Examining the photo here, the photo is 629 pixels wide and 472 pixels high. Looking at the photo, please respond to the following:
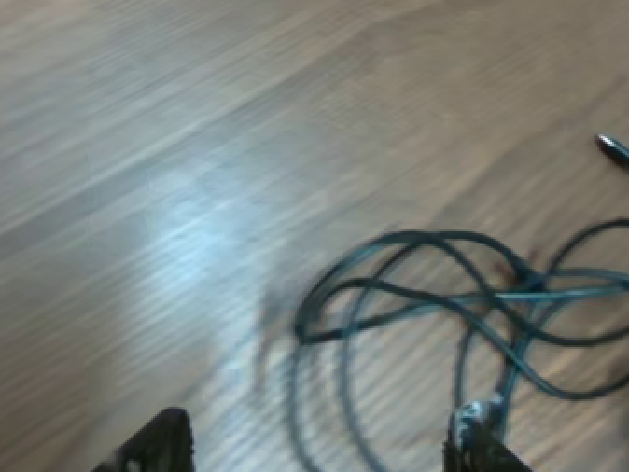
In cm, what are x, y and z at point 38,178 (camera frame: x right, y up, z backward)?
(-12.9, 2.7, -28.5)

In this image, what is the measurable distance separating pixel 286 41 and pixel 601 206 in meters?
0.216

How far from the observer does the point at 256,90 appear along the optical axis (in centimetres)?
31.8

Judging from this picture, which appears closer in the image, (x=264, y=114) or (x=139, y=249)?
(x=139, y=249)

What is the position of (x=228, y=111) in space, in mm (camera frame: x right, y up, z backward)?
(-44, 65, -313)

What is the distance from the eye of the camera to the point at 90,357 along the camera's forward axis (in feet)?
0.929

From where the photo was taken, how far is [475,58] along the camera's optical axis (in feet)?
1.169

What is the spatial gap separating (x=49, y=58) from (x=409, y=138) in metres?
0.190

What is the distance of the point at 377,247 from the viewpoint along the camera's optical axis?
1.073ft

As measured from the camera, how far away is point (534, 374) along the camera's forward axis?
1.119 ft

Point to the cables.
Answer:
(512,295)

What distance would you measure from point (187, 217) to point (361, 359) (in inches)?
4.54

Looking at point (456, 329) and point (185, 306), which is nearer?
point (185, 306)

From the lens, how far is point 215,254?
30.4 centimetres

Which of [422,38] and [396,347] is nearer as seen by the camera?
[396,347]

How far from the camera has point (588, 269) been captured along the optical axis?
0.361 metres

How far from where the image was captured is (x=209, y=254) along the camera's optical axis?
0.303m

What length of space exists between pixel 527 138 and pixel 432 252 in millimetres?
95
